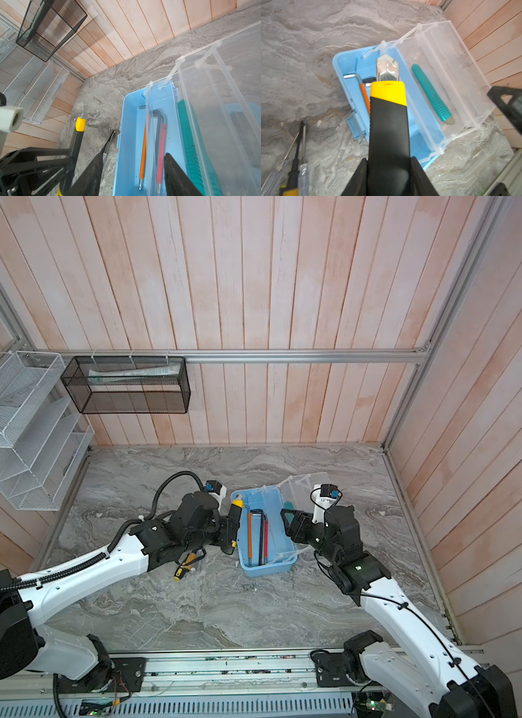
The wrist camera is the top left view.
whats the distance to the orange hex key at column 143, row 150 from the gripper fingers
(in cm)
Looks like 22.1 cm.
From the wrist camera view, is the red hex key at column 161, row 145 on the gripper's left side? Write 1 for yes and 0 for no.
0
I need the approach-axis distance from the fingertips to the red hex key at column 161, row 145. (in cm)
13.3 cm ahead.
